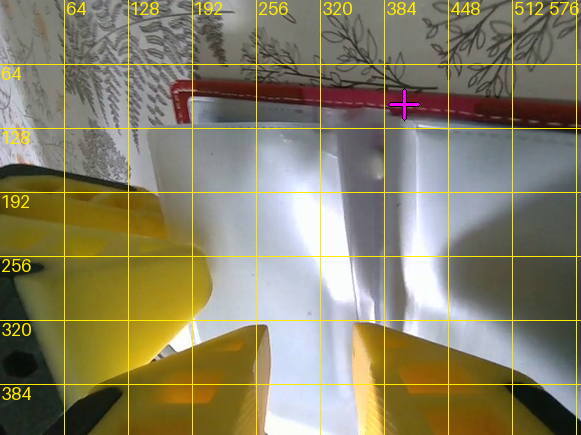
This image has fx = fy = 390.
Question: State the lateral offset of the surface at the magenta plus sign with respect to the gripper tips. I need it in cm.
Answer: 2.0 centimeters right

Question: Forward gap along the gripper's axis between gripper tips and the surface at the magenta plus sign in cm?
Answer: 1.3 centimeters

